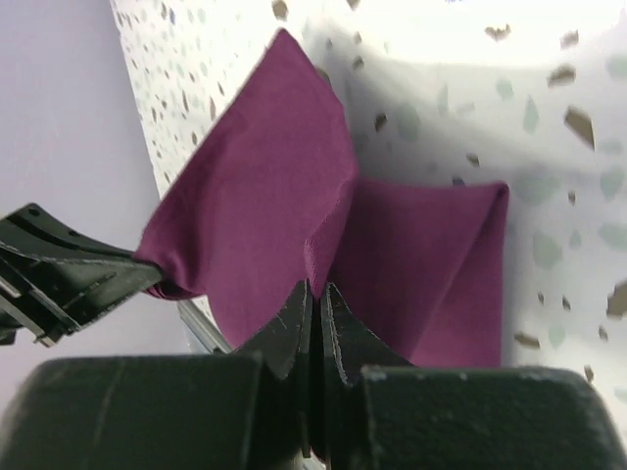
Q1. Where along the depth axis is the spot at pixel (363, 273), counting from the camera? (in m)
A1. approx. 0.180 meters

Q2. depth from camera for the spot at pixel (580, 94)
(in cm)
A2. approx. 15.6 centimeters

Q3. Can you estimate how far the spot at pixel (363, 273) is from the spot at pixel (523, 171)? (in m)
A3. approx. 0.092 meters

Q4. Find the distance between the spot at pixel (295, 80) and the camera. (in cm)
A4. approx. 24.4 centimeters

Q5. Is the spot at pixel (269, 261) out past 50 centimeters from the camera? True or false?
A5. false

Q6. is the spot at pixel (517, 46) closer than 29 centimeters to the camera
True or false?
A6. true

